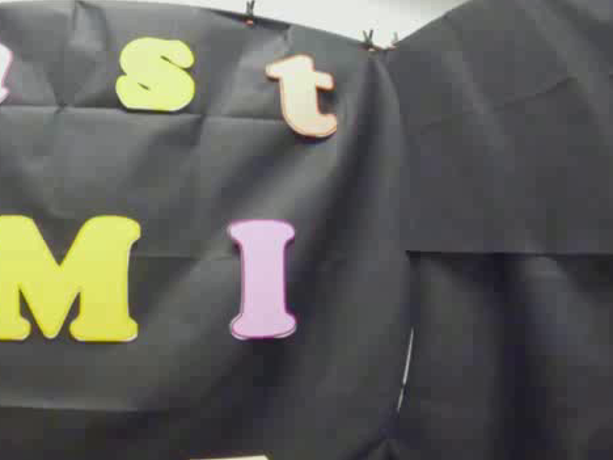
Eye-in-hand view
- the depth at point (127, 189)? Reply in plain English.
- Around 87.7 centimeters.
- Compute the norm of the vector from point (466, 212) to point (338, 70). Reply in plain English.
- The distance is about 58.4 centimeters.
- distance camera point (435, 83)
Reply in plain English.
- Estimated at 108.7 centimeters.
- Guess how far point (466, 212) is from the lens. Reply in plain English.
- Point (466, 212) sits about 100.0 centimeters away.
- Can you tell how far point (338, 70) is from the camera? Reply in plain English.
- 119.2 centimeters.
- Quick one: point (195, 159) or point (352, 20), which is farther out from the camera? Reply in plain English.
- I think point (352, 20).
